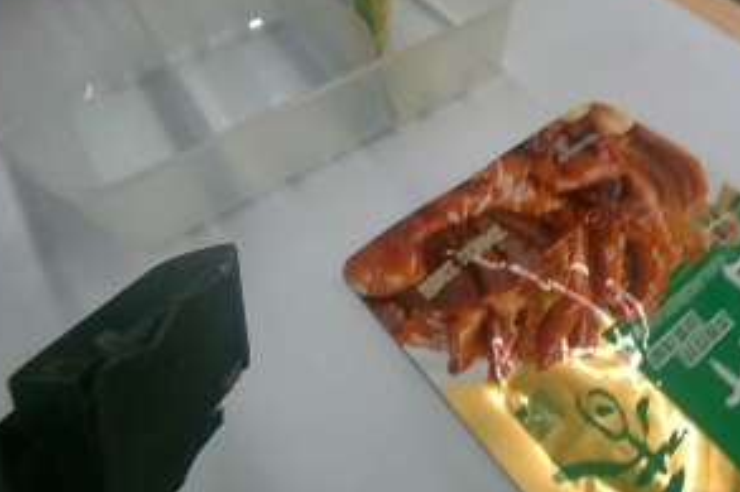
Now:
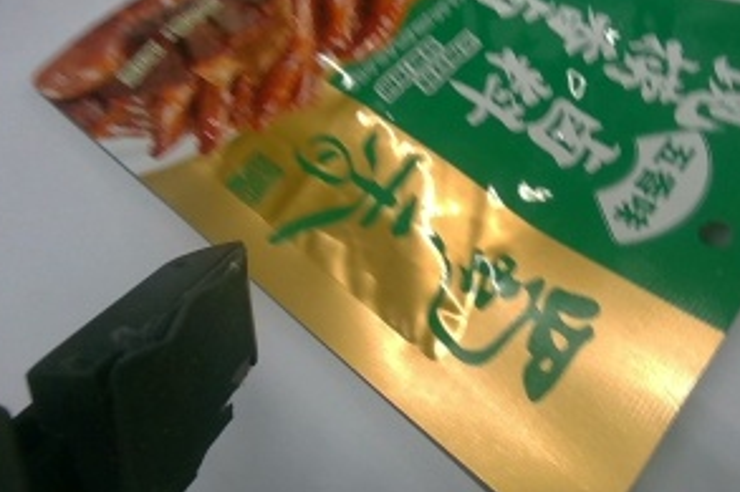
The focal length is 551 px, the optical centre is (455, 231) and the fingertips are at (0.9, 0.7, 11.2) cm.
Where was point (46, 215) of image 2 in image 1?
[360, 408]
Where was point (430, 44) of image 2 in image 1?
[690, 316]
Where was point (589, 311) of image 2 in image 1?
out of view
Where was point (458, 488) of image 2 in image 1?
out of view
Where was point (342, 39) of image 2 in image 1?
[613, 295]
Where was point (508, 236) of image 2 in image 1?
out of view
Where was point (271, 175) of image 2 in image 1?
[554, 415]
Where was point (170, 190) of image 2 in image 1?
[465, 408]
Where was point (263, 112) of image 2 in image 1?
[548, 353]
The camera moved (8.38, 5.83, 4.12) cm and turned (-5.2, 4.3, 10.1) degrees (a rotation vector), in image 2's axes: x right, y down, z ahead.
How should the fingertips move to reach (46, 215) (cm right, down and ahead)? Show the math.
In image 1: (360, 408)
Lens distortion: small
With the camera's turn undone = (360, 408) rotated by (5.2, -4.3, -10.1) degrees = (348, 374)
Shift in x = 348 - 46 = 302 px
Pixels from centre = 348 - 455 = -107 px
Depth = (focal length * move right - pixels from centre * move ahead) / shift = (551 * 8.38 - (-107) * 4.12) / 302 = (4617.38 - (-440.84)) / 302 = 5058.22 / 302 = 16.7 cm
Right of the camera = (x - centre x) * depth / focal length = (46 - 455) * 16.7 / 551 = -12.4 cm
Down from the camera = (y - centre y) * depth / focal length = (215 - 231) * 16.7 / 551 = -0.5 cm
Offset = (right, down, depth) - fingertips = (-12.4, -0.5, 16.7) - (0.9, 0.7, 11.2) = (-13.3, -1.2, 5.5) cm
Between the fingers? no
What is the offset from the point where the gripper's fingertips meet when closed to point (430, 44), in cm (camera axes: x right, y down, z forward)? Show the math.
In image 1: (690, 316)
Lens distortion: small
With the camera's turn undone = (690, 316) rotated by (5.2, -4.3, -10.1) degrees = (648, 227)
Shift in x = 648 - 430 = 218 px
Pixels from centre = 648 - 455 = 193 px
Depth = (focal length * move right - pixels from centre * move ahead) / shift = (551 * 8.38 - 193 * 4.12) / 218 = (4617.38 - 795.16) / 218 = 3822.22 / 218 = 17.5 cm
Right of the camera = (x - centre x) * depth / focal length = (430 - 455) * 17.5 / 551 = -0.8 cm
Down from the camera = (y - centre y) * depth / focal length = (44 - 231) * 17.5 / 551 = -5.9 cm
Offset = (right, down, depth) - fingertips = (-0.8, -5.9, 17.5) - (0.9, 0.7, 11.2) = (-1.7, -6.6, 6.3) cm
Between the fingers? no
